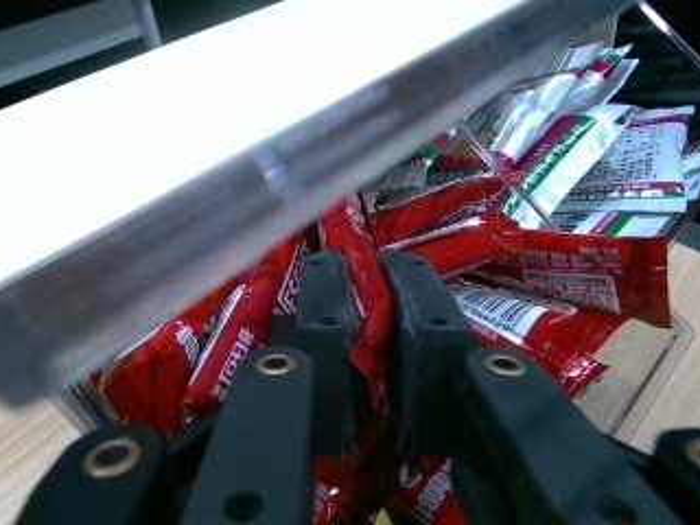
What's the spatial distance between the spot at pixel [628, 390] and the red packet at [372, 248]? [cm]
approx. 32.0 cm

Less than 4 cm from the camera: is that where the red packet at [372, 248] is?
no

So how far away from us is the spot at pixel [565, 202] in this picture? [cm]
approx. 18.4 cm

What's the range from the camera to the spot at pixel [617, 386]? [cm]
approx. 34.9 cm

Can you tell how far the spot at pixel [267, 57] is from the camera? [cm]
approx. 13.4 cm

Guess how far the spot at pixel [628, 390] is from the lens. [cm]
approx. 34.7 cm

